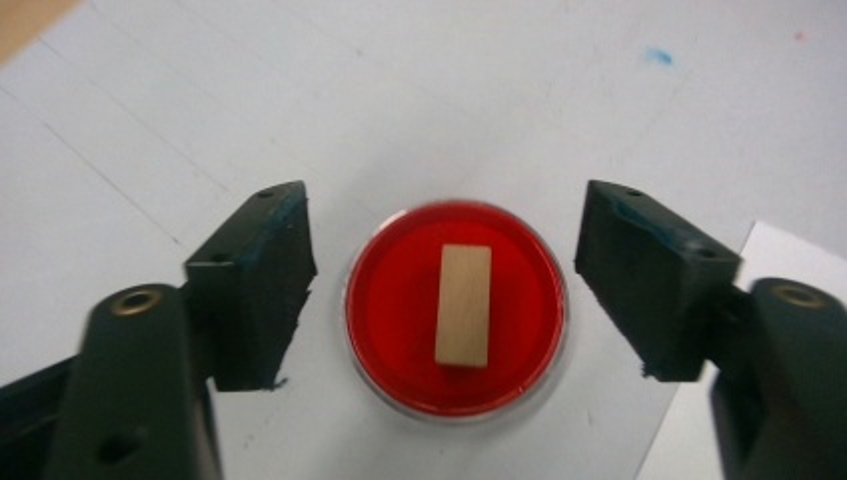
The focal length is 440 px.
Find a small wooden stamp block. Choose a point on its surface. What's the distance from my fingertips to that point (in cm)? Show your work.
Where the fingertips would meet: at (442, 221), depth ~ 10.8 cm
Small wooden stamp block: at (462, 305), depth ~ 12.9 cm
Forward = object depth - fingertip depth = 12.9 - 10.8 = 2.1 cm
Right of the fingertips ~ 0.7 cm
Down from the fingertips ~ 2.4 cm
Distance = sqrt(forward**2 + right**2 + down**2) = sqrt(2.1**2 + 0.7**2 + 2.4**2) = 3.3 cm
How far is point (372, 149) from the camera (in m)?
0.191
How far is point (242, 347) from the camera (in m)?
0.076
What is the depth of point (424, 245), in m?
0.162
